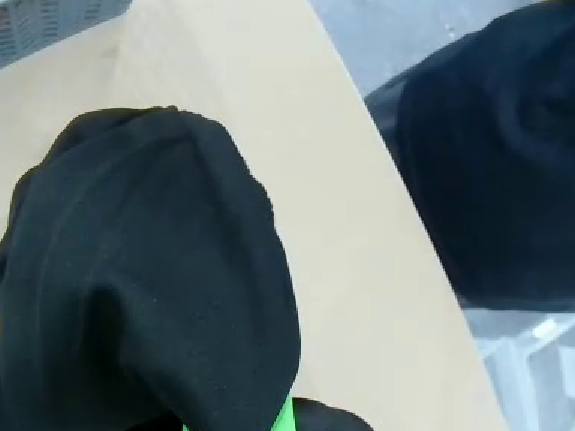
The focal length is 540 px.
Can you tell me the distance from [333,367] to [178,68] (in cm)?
29.2

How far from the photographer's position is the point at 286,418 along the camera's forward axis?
0.378 ft

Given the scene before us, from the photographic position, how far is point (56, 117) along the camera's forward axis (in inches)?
15.83

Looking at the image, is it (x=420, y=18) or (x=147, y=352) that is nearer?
(x=147, y=352)

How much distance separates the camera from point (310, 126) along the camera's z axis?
482mm

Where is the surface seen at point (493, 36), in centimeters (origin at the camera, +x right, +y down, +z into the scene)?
(20.9, -18.7, 51.4)

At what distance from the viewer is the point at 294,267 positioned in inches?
18.33

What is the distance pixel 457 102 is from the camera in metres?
0.541

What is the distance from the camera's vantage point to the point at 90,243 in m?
0.112

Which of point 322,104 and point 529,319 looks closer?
point 322,104

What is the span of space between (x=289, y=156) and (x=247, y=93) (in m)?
0.065

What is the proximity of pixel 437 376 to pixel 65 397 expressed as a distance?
0.463 meters

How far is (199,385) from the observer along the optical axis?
106mm

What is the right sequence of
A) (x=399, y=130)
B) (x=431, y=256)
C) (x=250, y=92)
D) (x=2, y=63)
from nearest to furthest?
(x=2, y=63) → (x=250, y=92) → (x=431, y=256) → (x=399, y=130)

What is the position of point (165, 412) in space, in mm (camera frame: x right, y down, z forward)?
(-29, 46, 121)

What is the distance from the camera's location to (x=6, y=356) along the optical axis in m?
0.115

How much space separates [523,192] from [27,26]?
1.451 feet

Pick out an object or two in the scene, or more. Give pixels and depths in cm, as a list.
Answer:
- black cloth (141, 301): 10.7 cm
